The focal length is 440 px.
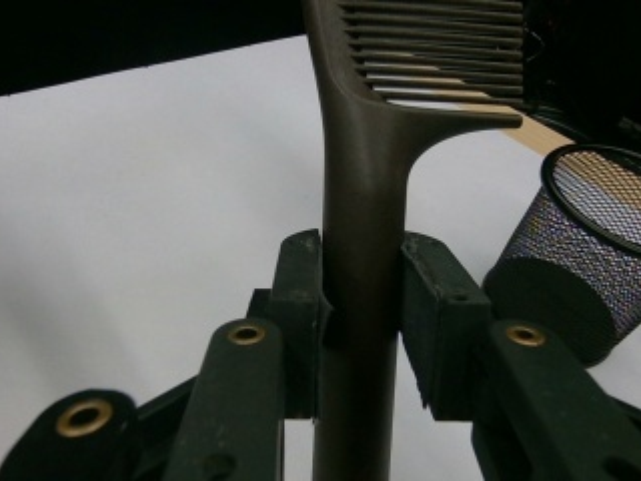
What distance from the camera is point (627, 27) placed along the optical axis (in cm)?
137.1

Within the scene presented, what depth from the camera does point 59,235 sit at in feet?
0.93

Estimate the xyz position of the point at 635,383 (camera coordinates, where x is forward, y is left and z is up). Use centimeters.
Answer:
(24.8, -18.2, -8.3)

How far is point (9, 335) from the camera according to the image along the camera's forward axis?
231 mm

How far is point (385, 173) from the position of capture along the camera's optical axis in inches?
3.13

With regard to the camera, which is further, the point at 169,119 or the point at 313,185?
the point at 169,119

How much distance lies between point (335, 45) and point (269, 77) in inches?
16.03

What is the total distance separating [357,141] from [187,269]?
21.8 centimetres

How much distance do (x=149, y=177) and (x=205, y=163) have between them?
0.04 metres

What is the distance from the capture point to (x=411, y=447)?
21.1 cm

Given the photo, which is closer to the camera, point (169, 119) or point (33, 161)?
point (33, 161)

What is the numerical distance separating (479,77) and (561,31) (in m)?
2.00

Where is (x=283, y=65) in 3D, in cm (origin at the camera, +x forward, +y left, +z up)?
(48.4, 4.1, 19.5)

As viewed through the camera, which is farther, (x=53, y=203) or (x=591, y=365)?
(x=53, y=203)

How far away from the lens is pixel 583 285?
0.21 m

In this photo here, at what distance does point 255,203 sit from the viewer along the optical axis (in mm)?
323

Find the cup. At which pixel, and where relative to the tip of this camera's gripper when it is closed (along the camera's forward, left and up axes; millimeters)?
(619, 241), offset (72, -119, 6)

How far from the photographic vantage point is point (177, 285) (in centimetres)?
26.4
